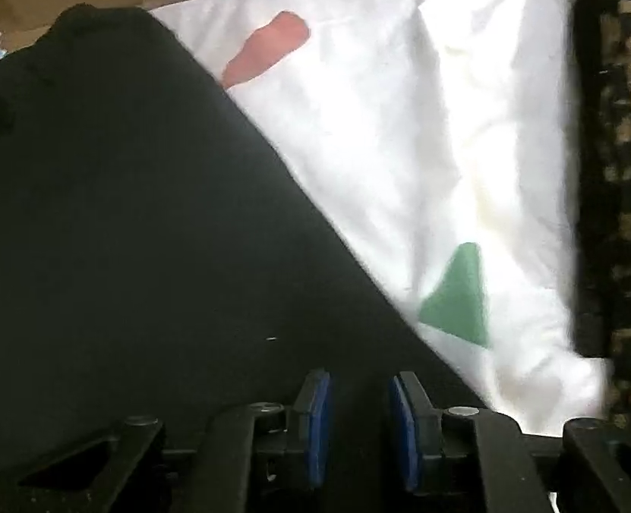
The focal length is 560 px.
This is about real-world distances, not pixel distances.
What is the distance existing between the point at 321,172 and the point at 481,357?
0.450 feet

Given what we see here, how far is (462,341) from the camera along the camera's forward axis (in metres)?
0.208

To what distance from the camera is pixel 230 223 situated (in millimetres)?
277

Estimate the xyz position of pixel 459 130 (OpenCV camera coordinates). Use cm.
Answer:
(6.8, -6.1, 26.4)

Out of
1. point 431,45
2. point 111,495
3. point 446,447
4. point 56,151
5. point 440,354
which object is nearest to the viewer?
point 111,495

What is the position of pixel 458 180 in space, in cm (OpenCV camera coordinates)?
(6.3, -3.4, 24.5)

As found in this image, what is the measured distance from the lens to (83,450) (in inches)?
3.25

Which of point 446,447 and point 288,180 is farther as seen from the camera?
point 288,180

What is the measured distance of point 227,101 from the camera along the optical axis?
1.101 ft

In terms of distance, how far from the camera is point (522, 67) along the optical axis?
27.5 cm

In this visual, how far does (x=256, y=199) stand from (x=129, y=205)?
0.083 metres

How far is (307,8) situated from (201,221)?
8.12 inches

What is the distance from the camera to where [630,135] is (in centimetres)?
16.4

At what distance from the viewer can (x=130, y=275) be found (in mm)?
283

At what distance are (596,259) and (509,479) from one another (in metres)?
0.155

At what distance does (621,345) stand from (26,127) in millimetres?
430

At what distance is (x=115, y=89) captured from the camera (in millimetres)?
378

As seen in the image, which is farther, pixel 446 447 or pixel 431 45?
pixel 431 45

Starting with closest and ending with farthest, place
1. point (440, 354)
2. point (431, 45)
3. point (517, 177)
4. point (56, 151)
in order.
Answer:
1. point (440, 354)
2. point (517, 177)
3. point (431, 45)
4. point (56, 151)

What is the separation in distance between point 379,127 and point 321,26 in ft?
0.406

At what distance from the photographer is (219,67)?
0.402m

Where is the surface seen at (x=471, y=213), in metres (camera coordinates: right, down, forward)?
(0.066, -0.018, 0.235)
